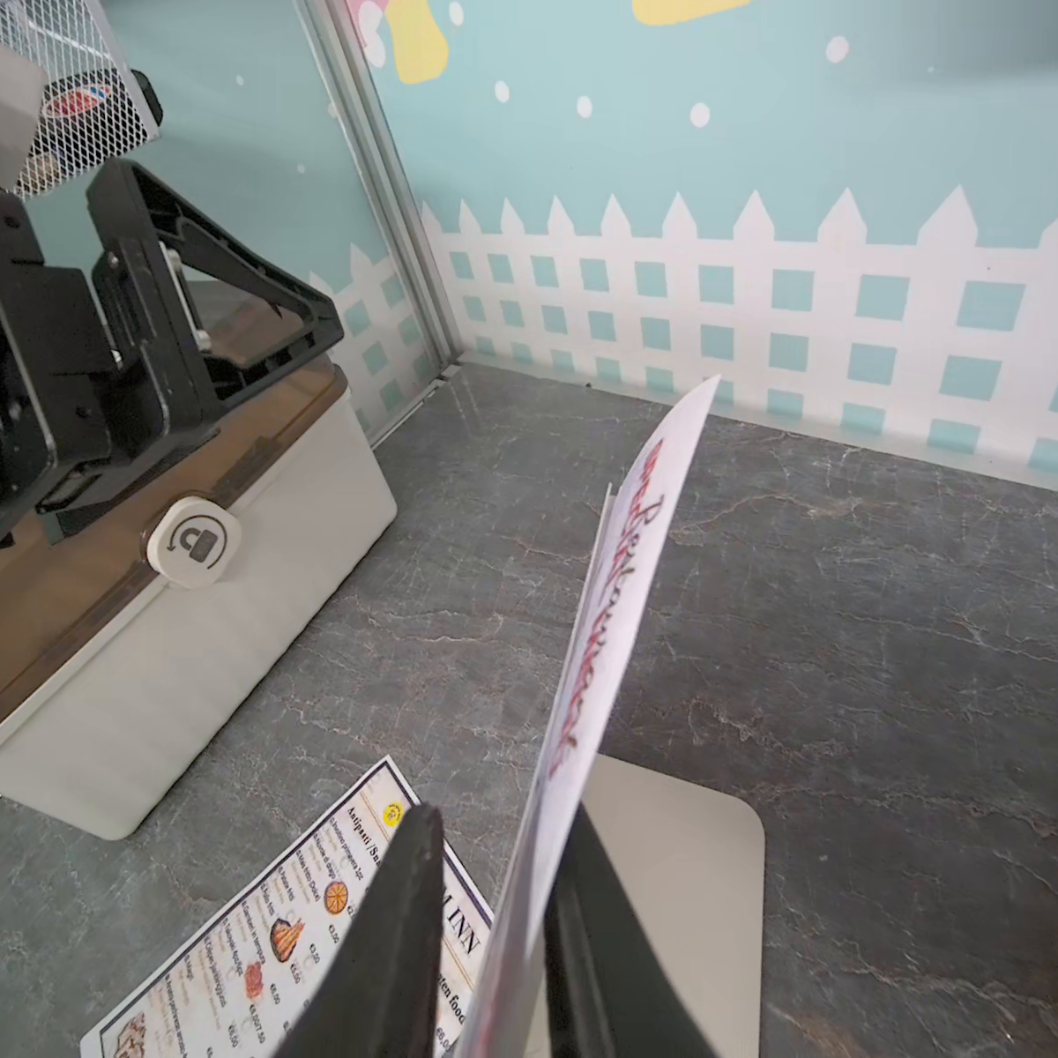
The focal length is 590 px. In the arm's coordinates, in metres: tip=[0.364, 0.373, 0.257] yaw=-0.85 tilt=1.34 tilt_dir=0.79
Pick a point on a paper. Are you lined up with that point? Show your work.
Paper: pixel (221, 1004)
Spot straight below the gripper: below the image
Offset right in the image ≈ -0.221 m
Offset up in the image ≈ 0.042 m
Image right, in the arm's axes = (cos(yaw), sin(yaw)) = (cos(-0.85), sin(-0.85)) = (0.660, -0.751)
Image up, in the arm's axes = (-sin(yaw), cos(yaw)) = (0.751, 0.660)
Move = offset right * image right + offset up * image up = -0.221 * (0.660, -0.751) + 0.042 * (0.751, 0.660) = (-0.114, 0.194) m
Goal = tip + move = (0.364, 0.373) + (-0.114, 0.194) = (0.250, 0.567) m
Distance to move = sqrt((-0.114)^2 + 0.194^2) = 0.225 m
Lined up (within 0.02 m)? 0.225 >= 0.02, so no
